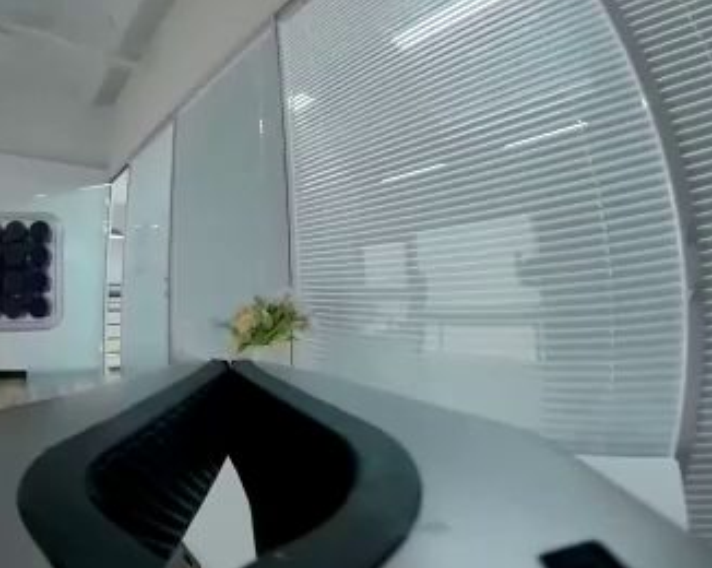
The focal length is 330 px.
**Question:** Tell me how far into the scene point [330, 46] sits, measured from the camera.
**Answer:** 0.94 meters.

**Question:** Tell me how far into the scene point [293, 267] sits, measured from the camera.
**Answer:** 1.13 meters.

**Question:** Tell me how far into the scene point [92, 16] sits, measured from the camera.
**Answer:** 1.36 meters.

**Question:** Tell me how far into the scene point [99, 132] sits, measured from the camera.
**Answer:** 2.39 meters.

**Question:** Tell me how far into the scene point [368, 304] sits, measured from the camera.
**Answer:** 0.97 meters.

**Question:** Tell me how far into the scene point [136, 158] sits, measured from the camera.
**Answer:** 2.09 meters.

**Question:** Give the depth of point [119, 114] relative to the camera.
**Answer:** 2.36 meters.

